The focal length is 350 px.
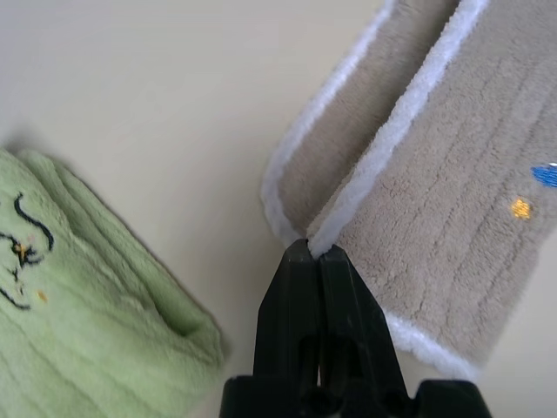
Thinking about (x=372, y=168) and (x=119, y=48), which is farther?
(x=119, y=48)

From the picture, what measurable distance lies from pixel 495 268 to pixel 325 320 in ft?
0.349

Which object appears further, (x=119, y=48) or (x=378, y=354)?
(x=119, y=48)

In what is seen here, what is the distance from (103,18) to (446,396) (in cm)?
26.9

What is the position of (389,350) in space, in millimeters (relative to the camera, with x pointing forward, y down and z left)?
(73, 29, -24)

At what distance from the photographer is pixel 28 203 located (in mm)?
163

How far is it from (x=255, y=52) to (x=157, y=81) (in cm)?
6.2

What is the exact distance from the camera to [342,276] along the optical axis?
0.307ft

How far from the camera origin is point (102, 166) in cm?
20.9

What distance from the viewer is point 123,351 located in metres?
0.152

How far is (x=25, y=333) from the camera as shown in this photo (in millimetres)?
158

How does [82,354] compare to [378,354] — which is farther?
[82,354]

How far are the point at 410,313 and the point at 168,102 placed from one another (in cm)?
17.4

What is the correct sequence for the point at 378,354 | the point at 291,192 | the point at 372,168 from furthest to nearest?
the point at 291,192
the point at 372,168
the point at 378,354

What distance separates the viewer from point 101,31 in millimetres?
222

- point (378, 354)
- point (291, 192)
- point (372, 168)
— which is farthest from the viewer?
point (291, 192)

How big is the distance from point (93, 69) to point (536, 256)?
0.270 meters

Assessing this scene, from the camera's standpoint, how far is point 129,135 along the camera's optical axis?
0.209 meters

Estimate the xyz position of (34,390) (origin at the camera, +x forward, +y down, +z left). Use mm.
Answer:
(156, 81, 110)

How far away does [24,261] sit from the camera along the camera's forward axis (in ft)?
0.527

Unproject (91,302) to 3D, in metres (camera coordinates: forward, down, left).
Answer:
(0.156, 0.041, 0.085)

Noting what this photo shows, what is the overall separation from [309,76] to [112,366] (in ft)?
0.576

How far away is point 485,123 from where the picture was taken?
165 mm
